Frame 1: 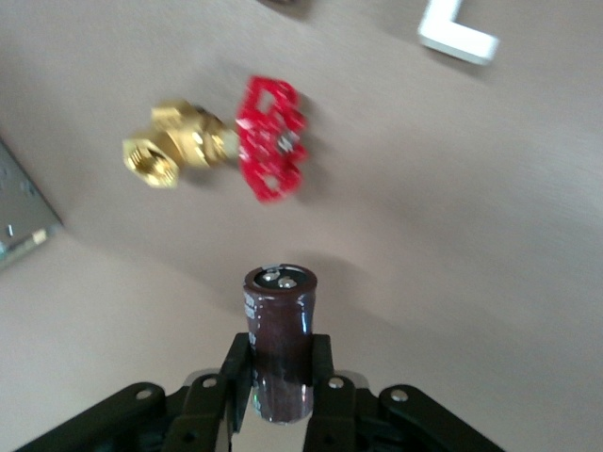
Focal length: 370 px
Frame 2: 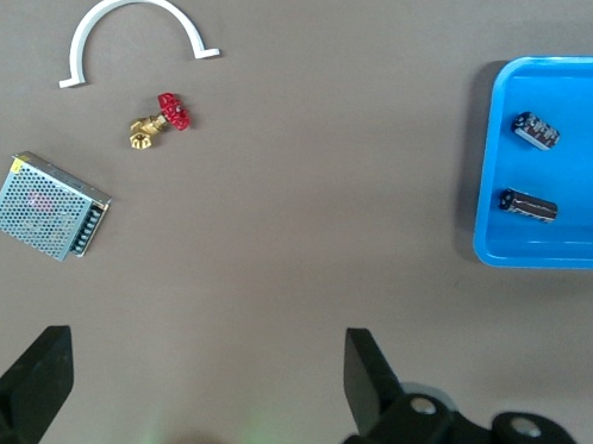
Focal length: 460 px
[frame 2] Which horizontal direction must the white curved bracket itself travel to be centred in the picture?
right
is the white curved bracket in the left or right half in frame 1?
right
